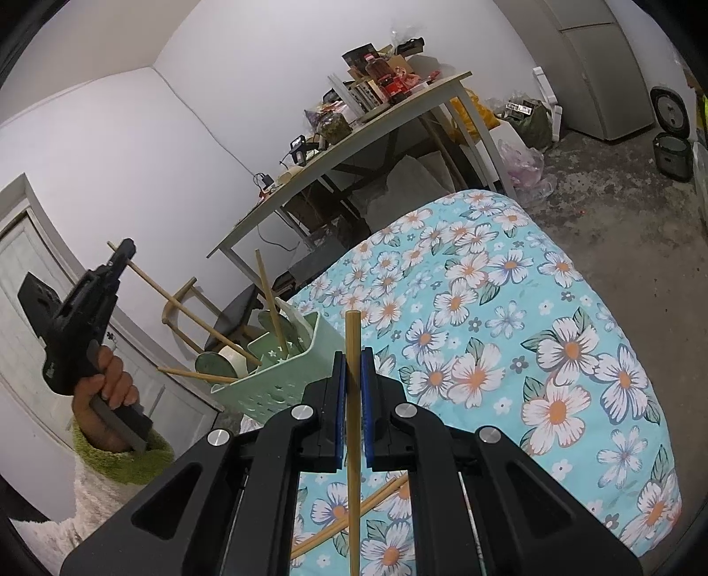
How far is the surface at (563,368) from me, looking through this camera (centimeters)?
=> 18.7 centimeters
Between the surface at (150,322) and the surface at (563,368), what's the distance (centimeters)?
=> 160.7 centimeters
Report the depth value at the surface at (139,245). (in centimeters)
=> 122.3 centimeters
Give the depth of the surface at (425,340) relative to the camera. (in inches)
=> 13.0 inches
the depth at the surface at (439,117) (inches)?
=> 56.6 inches
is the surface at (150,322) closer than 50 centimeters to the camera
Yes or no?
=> no
